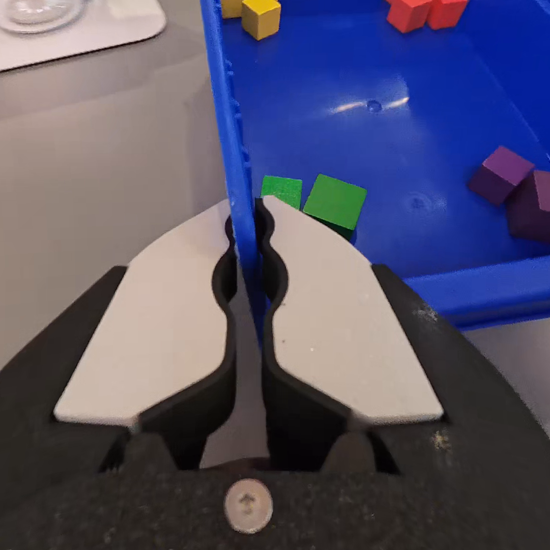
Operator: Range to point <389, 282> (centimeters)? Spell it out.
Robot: Nine centimetres.
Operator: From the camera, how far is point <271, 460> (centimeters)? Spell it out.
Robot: Twenty centimetres.
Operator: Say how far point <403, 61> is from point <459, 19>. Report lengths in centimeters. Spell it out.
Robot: Six centimetres.
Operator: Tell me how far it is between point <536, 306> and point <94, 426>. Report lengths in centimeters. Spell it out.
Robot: Fifteen centimetres.
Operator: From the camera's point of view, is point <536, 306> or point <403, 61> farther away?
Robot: Point <403, 61>.
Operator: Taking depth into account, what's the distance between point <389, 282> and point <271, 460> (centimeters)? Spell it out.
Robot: Fourteen centimetres.
